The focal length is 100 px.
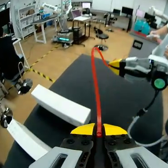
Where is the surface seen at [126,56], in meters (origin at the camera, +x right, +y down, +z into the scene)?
(1.022, -0.672, 2.115)

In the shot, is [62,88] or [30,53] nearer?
[62,88]

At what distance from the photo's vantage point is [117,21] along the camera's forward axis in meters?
3.624

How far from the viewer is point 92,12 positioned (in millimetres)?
3810

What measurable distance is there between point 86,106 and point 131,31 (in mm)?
1511

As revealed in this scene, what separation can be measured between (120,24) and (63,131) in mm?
4791

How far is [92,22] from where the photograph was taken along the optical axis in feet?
13.234

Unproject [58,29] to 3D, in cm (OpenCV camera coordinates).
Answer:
(-114.1, -223.8, 343.9)

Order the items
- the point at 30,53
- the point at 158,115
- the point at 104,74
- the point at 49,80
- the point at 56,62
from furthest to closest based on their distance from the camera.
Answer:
the point at 30,53
the point at 56,62
the point at 49,80
the point at 104,74
the point at 158,115

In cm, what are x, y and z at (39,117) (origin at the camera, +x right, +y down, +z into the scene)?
(-23.5, 16.8, 43.3)

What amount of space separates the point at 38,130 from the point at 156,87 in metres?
0.501

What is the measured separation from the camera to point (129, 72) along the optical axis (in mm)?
252

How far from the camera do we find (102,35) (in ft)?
6.586

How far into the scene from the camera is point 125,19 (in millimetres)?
3372

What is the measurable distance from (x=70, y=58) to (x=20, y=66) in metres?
1.167

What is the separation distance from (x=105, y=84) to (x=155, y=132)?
0.401 metres

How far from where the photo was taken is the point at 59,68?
1.863 metres

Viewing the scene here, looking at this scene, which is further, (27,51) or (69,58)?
(27,51)

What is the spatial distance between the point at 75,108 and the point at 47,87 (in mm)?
1343

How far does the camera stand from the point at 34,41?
2.953 m

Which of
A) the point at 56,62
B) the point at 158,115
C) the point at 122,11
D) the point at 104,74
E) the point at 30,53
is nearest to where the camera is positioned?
the point at 158,115

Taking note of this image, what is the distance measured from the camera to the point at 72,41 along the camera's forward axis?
2504 millimetres

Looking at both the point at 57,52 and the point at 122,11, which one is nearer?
the point at 57,52
